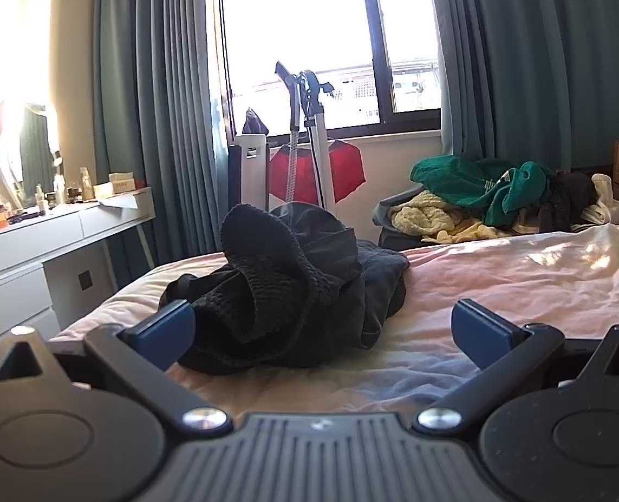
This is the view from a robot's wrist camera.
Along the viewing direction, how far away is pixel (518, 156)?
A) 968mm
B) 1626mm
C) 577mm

B)

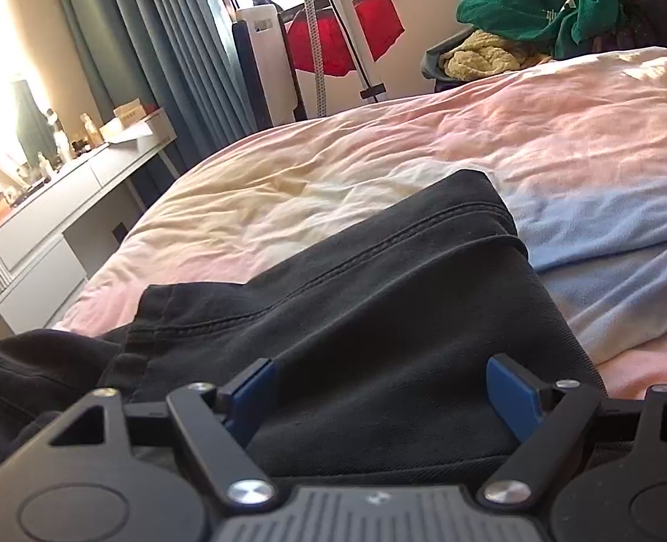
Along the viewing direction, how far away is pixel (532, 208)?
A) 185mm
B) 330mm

B)

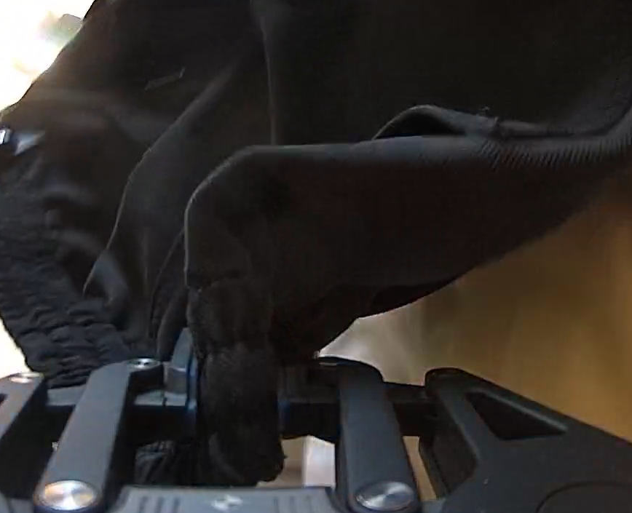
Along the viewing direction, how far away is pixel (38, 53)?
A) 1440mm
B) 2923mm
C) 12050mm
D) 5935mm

A)

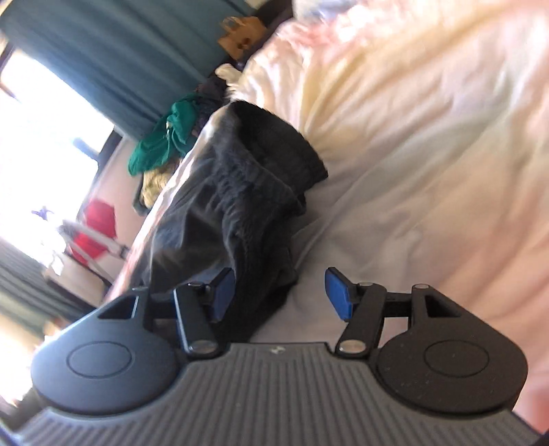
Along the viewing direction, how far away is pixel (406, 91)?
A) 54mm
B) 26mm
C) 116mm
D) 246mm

D)

